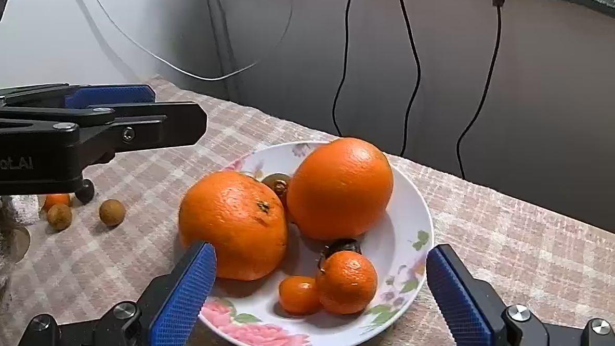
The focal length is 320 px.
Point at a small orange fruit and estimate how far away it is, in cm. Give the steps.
Location: (347, 278)
Endpoints: (316, 282), (377, 282)
Size in pixels = 377 − 316 = 61 px
Real size ≈ 3.4 cm
Distance from the camera = focal length × real size ÷ size in pixels = 320 × 3.4 ÷ 61 = 17.8 cm
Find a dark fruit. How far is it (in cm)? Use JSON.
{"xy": [83, 197], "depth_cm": 27.7}
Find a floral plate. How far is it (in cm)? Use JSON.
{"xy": [245, 313], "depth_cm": 17.7}
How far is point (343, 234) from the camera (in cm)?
20.7
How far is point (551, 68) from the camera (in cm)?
27.2
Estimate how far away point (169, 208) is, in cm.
27.2
